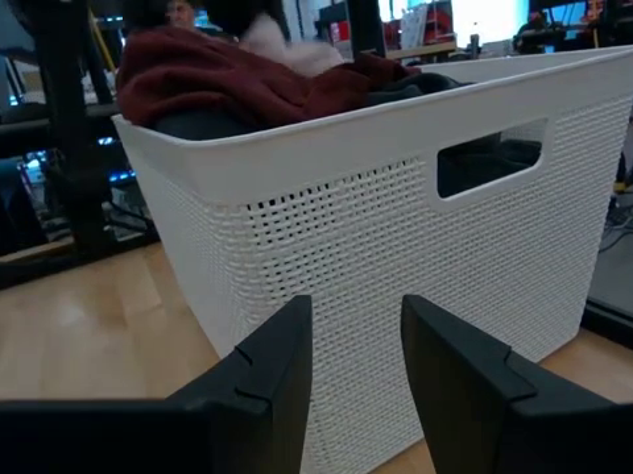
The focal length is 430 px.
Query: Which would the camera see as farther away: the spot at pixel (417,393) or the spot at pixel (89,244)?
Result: The spot at pixel (89,244)
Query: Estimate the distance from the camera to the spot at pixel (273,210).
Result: 17.4 cm
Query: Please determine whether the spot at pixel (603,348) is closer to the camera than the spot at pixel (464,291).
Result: No
